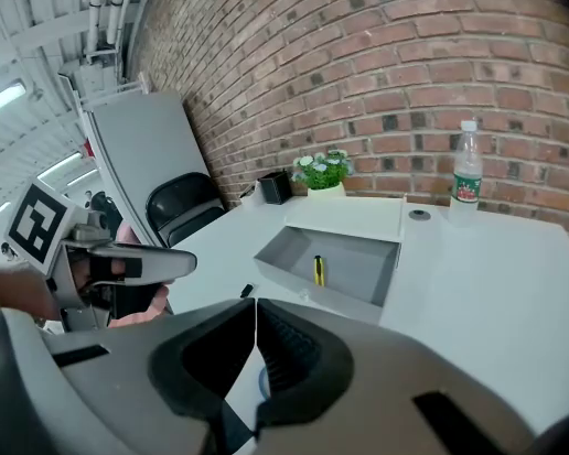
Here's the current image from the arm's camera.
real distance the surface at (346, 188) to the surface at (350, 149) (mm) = 139
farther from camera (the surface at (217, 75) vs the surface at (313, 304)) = surface at (217, 75)
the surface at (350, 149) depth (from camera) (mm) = 490
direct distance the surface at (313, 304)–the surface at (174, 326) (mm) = 248
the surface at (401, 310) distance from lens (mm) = 218
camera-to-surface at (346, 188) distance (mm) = 573
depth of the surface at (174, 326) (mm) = 59
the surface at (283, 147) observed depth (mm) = 627
